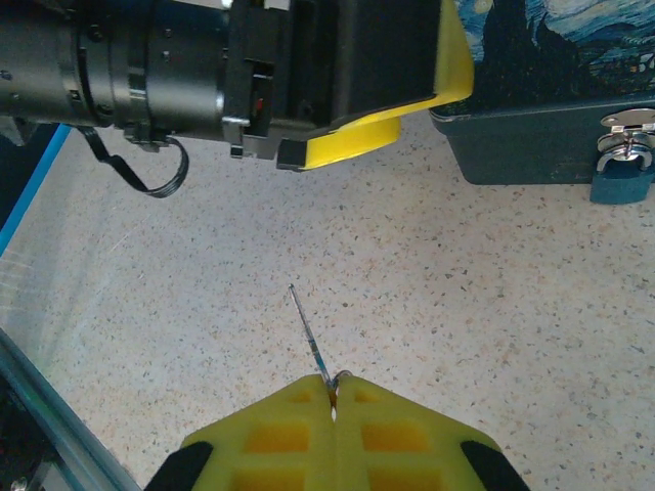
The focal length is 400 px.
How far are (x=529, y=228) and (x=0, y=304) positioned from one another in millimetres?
638

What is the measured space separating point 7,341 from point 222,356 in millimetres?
358

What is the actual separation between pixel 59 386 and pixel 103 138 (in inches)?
12.75

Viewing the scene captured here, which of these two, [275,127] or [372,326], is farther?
[372,326]

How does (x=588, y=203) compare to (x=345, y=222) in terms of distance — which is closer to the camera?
(x=588, y=203)

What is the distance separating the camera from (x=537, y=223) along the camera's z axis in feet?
0.746

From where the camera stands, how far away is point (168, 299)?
1.193 feet

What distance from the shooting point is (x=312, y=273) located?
0.962 feet

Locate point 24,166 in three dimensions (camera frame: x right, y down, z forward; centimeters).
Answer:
(-49.5, -13.6, 64.3)

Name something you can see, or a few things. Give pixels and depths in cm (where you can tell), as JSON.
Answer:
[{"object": "starry-night tin box", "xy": [559, 123], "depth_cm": 17.5}, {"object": "padlock", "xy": [619, 170], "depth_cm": 19.1}, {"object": "key", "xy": [311, 342]}]

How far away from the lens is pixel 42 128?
649 mm

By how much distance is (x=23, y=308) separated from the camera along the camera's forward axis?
0.496 meters

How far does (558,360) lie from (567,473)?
0.051 metres

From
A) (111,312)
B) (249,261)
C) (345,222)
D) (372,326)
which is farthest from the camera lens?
(111,312)

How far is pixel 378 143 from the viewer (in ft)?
0.800

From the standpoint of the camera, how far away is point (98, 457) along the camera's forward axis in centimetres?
34.1

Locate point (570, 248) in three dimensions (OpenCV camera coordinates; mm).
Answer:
(131, -1, 215)

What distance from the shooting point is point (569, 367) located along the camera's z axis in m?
0.197
